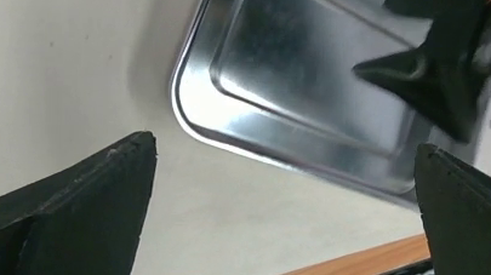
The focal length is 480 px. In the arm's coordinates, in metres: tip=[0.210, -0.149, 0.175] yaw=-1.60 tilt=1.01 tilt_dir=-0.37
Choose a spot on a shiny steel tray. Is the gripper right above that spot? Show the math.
Shiny steel tray: pixel (292, 13)
Where the gripper would land: (162, 129)
Offset right in the picture: about 0.088 m
Offset up in the picture: about 0.081 m
Picture right, in the arm's axes = (cos(yaw), sin(yaw)) = (cos(-1.60), sin(-1.60)) = (-0.029, -1.000)
Picture up, in the arm's axes = (-sin(yaw), cos(yaw)) = (1.000, -0.029)
Move = offset right * picture right + offset up * picture up = 0.088 * (-0.029, -1.000) + 0.081 * (1.000, -0.029) = (0.078, -0.090) m
Goal = tip + move = (0.210, -0.149) + (0.078, -0.090) = (0.288, -0.239) m
Length of the move = sqrt(0.078^2 + (-0.090)^2) = 0.119 m
Lined up (within 0.02 m)? 0.119 >= 0.02, so no
